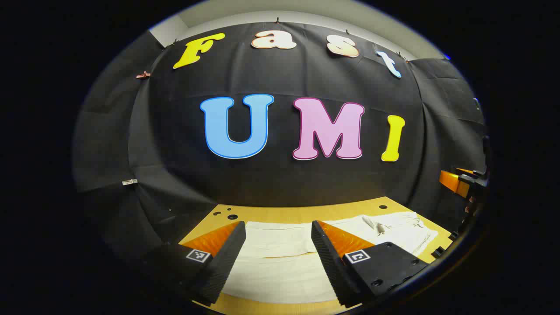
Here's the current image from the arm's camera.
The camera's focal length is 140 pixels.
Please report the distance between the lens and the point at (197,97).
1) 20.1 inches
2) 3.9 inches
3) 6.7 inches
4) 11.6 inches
1)
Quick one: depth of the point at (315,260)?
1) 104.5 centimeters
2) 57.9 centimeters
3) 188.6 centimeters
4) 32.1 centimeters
4)
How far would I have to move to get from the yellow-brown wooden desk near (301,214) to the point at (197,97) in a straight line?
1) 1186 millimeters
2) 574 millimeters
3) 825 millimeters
3)
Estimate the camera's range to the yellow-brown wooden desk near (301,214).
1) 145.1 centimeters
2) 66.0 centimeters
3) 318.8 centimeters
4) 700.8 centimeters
2)
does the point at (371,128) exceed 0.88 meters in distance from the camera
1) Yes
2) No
2)
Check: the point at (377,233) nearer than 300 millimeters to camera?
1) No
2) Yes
1)
